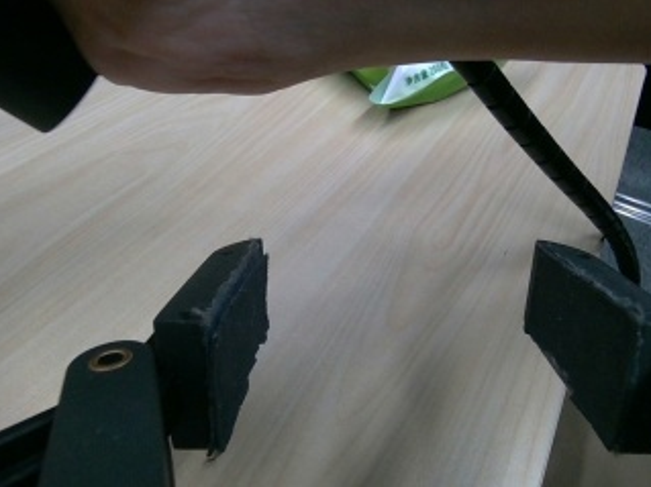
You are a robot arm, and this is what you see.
distance camera the point at (352, 161)
1. 8 cm
2. 26 cm
3. 14 cm
2.
I'd like to know which is nearer the camera: the point at (13, 353) or the point at (578, 339).
1. the point at (578, 339)
2. the point at (13, 353)
1.
The point at (605, 345) closer than 3.6 cm to the lens?
1. Yes
2. No
2.
Need depth of the point at (272, 168) from the camera.
1. 25 cm
2. 258 cm
3. 55 cm
4. 119 cm
1.
How far apart, point to point, are the point at (605, 345) and the point at (27, 435)?
1. 17 cm
2. 5 cm
3. 9 cm
3.
Can you tell if the point at (256, 294) is closer to the camera than the point at (27, 435)?
1. No
2. Yes
1.
The point at (352, 161) and the point at (13, 353): distance?
1. 18 cm
2. 27 cm
1.
